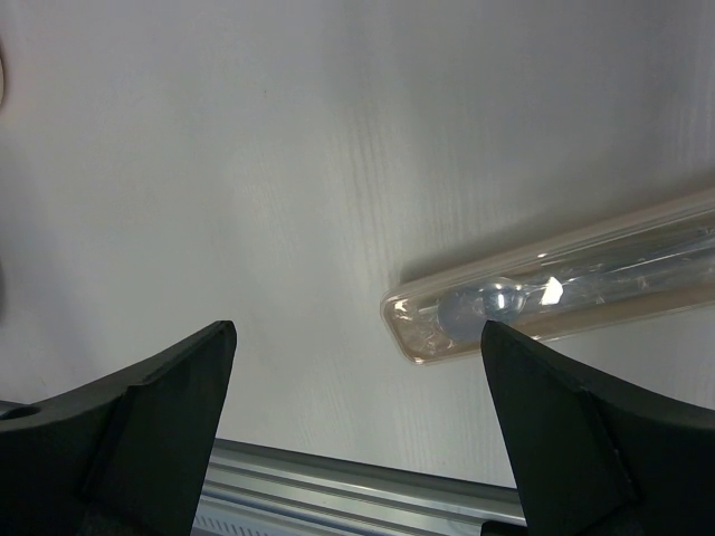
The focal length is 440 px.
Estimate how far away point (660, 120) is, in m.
0.19
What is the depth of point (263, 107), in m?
0.25
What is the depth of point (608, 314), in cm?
22.0
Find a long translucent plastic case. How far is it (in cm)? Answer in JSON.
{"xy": [639, 265], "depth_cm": 20.6}
